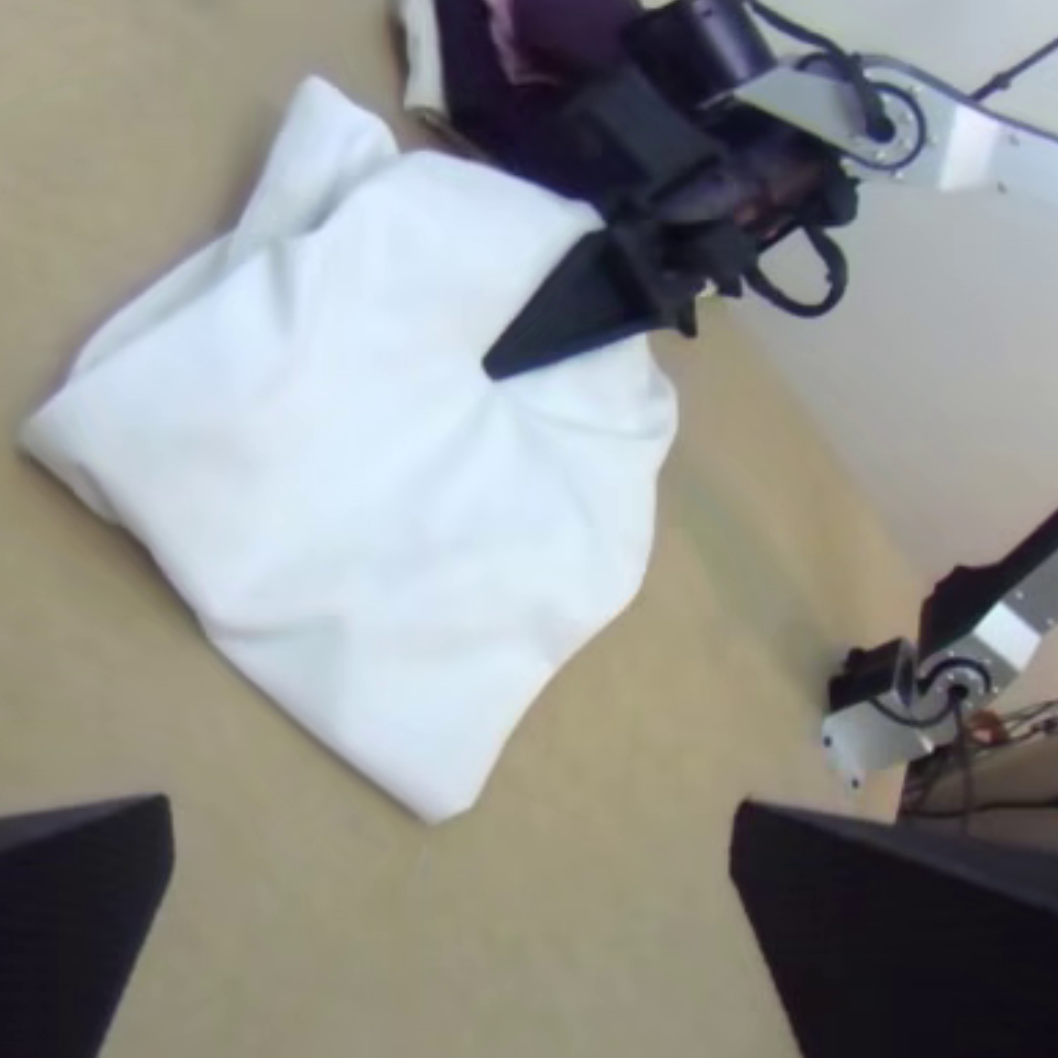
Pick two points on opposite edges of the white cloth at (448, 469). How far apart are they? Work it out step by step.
True span ≈ 25.1 cm
Edge pixels: (185, 263), (622, 605)
Apparent span = √((622 − 185)² + (605 − 263)²) = 555 px
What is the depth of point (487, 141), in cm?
57.4
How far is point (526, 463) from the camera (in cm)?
42.9
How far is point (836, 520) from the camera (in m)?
0.732
